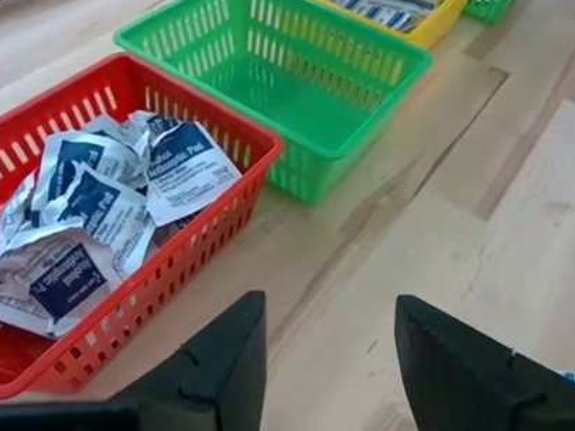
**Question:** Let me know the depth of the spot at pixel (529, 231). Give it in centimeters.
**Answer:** Roughly 26.7 cm.

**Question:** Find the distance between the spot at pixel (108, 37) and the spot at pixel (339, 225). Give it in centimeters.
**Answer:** Roughly 24.0 cm.

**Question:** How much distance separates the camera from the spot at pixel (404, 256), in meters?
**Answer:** Roughly 0.250 m.

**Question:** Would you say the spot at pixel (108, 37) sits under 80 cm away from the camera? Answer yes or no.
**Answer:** Yes.

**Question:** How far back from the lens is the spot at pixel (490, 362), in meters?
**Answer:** Roughly 0.069 m.

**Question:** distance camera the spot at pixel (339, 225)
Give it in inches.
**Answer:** Roughly 10.3 in.

